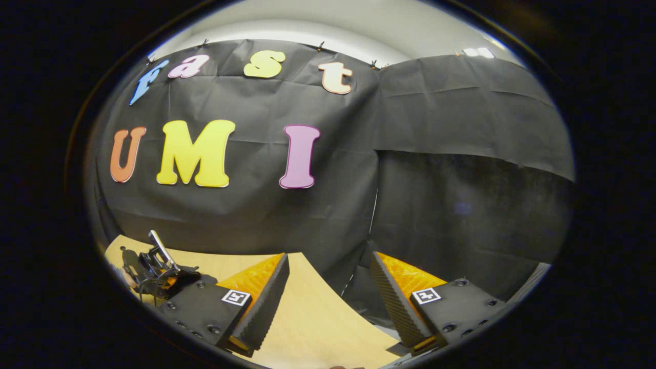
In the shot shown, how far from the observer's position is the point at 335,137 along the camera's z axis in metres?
1.050

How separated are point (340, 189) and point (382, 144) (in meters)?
0.517

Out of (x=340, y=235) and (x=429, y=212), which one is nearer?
(x=429, y=212)

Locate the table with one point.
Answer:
(318, 328)

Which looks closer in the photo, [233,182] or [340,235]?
[233,182]

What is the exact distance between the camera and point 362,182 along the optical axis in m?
1.210

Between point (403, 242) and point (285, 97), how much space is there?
1345mm

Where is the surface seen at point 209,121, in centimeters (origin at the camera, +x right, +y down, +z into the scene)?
(-66.4, -42.4, 65.9)

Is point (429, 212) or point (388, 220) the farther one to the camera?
point (388, 220)

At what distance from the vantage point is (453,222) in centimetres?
76.8

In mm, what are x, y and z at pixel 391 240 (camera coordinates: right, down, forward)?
(463, 440, 1111)

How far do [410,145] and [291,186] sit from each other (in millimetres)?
839

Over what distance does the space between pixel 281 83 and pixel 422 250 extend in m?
1.530

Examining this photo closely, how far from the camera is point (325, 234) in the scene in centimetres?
113.2

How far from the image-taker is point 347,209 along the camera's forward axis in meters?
1.181

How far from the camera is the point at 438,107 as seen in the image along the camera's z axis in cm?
78.5

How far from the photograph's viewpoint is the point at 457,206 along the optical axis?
762 mm

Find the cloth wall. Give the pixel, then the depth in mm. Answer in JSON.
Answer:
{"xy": [461, 205], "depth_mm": 746}

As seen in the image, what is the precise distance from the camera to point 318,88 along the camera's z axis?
91.4 centimetres
